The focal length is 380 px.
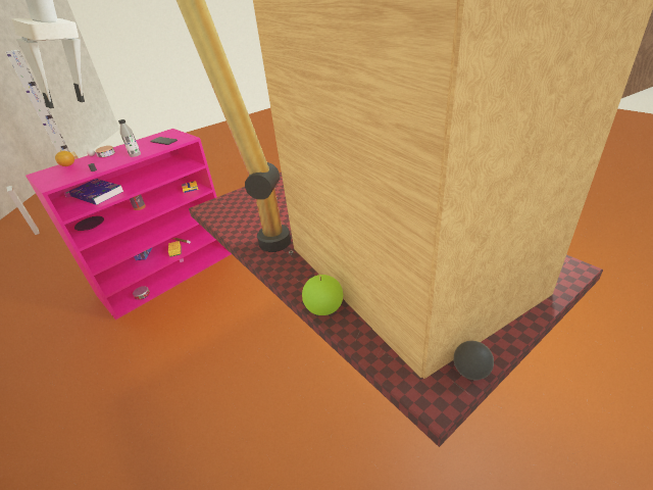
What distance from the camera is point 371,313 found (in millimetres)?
652

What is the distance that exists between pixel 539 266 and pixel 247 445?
4.216 feet

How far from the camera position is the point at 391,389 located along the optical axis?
1.878 feet

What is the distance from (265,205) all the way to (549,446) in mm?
1336

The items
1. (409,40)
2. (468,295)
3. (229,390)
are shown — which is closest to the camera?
(409,40)

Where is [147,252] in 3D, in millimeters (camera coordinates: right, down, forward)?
(-1065, 46, 2255)

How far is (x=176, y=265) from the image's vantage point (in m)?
2.413

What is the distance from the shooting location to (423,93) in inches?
14.43

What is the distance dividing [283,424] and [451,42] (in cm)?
150.6

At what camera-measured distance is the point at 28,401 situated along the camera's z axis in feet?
5.561

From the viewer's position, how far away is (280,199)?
1100 mm

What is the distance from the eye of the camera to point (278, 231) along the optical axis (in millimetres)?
877

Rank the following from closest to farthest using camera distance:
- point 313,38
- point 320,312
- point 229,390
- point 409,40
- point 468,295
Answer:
point 409,40, point 313,38, point 468,295, point 320,312, point 229,390

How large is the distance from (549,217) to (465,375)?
0.851 ft

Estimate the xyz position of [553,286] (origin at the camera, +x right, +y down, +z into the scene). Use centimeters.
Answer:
(41.1, 7.5, 68.6)

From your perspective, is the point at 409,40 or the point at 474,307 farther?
the point at 474,307

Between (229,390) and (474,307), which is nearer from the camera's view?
(474,307)

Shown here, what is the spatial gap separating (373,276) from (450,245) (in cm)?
16.9

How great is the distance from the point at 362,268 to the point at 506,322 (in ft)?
0.876

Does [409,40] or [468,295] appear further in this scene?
[468,295]

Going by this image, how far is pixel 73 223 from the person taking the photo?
2.029 metres

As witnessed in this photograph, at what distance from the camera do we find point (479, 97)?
1.177ft

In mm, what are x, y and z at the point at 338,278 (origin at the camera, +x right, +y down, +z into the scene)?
(22, 63, 724)
